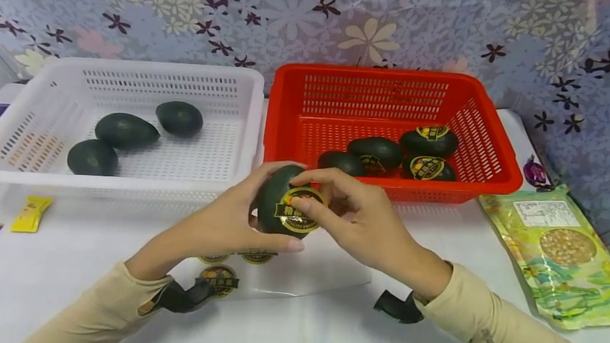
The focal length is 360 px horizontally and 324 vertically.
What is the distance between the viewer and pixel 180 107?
58.2cm

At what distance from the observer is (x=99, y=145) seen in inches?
21.24

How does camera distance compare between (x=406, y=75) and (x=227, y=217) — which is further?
(x=406, y=75)

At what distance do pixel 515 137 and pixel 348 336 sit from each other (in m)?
0.52

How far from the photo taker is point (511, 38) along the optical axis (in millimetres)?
594

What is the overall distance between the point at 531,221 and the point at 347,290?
287mm

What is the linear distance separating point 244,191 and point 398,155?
301 mm

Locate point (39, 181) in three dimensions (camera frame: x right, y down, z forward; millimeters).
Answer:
(-393, 16, 536)

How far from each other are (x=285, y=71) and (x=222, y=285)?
1.219 feet

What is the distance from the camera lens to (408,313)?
0.37m

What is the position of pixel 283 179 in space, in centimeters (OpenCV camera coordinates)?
(-2.3, 1.0, 37.8)

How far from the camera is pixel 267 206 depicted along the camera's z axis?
1.207 ft

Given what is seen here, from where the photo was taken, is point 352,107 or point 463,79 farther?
point 352,107

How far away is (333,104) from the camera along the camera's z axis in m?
0.74

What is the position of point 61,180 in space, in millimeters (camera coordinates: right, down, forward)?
(-362, 15, 539)

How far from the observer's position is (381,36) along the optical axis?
573mm

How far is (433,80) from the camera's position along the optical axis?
624 millimetres

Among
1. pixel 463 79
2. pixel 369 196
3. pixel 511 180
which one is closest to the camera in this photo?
pixel 369 196

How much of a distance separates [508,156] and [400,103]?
276 millimetres

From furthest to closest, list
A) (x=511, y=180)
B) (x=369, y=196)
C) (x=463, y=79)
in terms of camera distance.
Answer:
(x=463, y=79), (x=511, y=180), (x=369, y=196)

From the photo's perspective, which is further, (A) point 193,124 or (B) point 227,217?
(A) point 193,124

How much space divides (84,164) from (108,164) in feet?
0.10

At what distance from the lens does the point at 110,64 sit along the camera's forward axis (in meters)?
0.61
